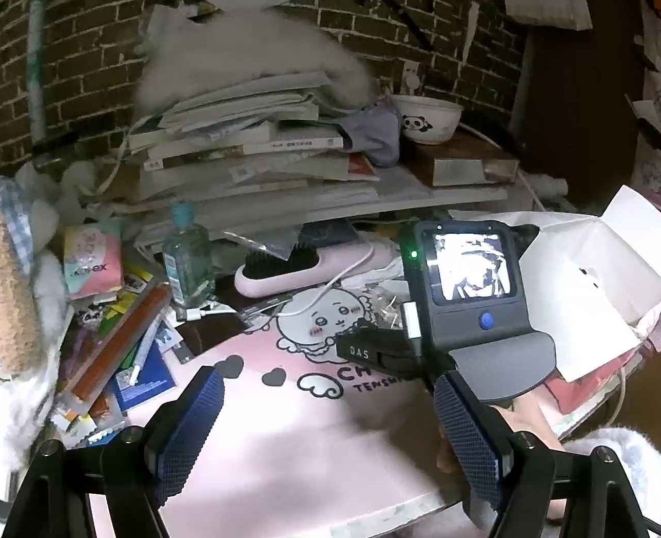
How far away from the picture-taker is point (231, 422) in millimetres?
223

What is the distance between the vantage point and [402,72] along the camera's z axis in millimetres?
612

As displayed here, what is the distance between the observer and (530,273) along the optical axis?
254 mm

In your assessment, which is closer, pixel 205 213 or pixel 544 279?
pixel 544 279

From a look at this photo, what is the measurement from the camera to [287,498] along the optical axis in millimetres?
179

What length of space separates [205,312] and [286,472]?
182 mm

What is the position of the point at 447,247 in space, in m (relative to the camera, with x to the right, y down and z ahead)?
(0.075, -0.015, 0.194)

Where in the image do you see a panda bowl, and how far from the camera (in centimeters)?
(429, 118), 38.9 centimeters

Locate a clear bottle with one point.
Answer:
(188,257)

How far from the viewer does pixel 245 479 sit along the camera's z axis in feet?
0.610

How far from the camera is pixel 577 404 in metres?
0.229

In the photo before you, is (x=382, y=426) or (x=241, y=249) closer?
(x=382, y=426)

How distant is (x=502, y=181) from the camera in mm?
429

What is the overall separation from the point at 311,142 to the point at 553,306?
320mm

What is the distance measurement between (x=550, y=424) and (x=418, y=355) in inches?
7.93

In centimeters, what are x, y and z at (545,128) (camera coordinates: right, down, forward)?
(55.7, -37.3, 62.2)

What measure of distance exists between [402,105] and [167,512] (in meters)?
0.521

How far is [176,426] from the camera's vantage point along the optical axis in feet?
0.247

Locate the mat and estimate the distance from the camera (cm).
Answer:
[274, 452], 20.8 cm

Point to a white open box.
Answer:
(598, 277)

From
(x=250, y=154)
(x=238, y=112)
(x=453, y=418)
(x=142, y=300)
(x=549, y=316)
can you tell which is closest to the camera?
(x=453, y=418)
